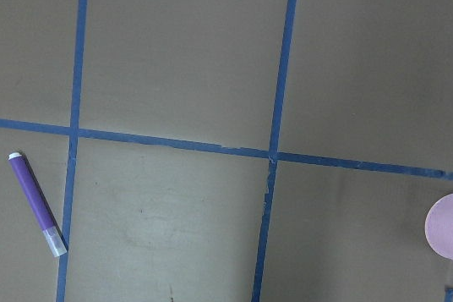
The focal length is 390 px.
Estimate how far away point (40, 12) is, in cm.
45.7
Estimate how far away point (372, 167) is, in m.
0.474
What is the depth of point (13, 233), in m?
0.483
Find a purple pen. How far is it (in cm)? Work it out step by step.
Position in the image: (17, 160)
Endpoints: (13, 152), (61, 254)
Size in the image = √((61 − 13)² + (254 − 152)²) = 113 px
Physical size ≈ 13.4 cm
Distance from the camera = focal length × physical size / size in the image = 390 × 13.4 / 113 = 46.2 cm
